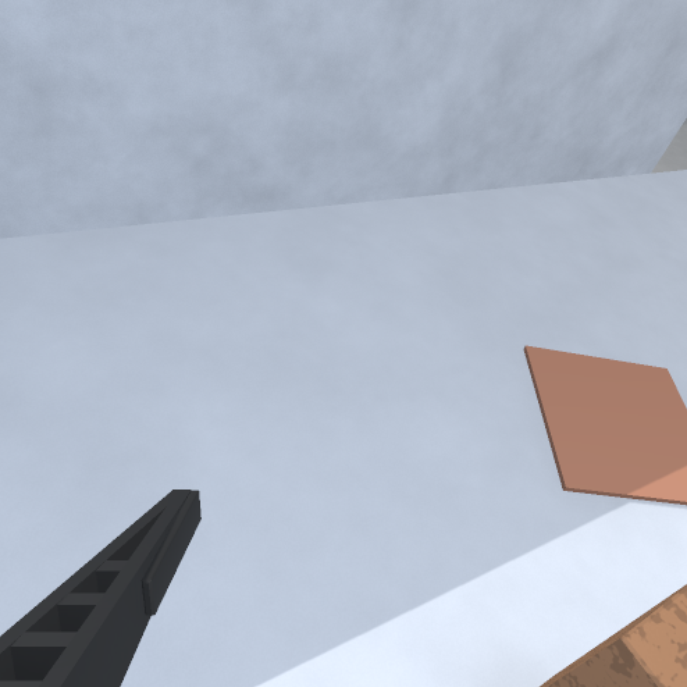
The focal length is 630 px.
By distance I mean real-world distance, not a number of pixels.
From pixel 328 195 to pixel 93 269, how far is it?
269 mm

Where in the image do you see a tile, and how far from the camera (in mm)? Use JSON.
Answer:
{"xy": [620, 429], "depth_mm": 328}

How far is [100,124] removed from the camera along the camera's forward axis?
0.413 metres

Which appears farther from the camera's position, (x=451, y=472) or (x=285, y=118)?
(x=285, y=118)

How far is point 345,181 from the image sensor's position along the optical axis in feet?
1.796

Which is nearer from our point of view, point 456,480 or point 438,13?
point 456,480

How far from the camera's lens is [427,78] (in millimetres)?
506

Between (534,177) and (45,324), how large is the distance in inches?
21.05

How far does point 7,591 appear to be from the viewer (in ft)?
0.703

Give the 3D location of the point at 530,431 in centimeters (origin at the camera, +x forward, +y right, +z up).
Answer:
(31.6, 9.5, -4.5)

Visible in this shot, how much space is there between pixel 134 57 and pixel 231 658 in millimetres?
348

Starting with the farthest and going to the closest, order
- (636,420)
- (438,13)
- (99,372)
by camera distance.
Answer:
(438,13), (636,420), (99,372)

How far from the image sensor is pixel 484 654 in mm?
234

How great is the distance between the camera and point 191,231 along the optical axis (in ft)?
1.196

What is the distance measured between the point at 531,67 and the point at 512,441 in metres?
0.388

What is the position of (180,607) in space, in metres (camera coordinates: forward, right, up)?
(0.223, -0.057, -0.092)

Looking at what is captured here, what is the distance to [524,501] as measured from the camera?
0.286m

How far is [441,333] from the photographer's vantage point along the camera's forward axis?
1.157 feet
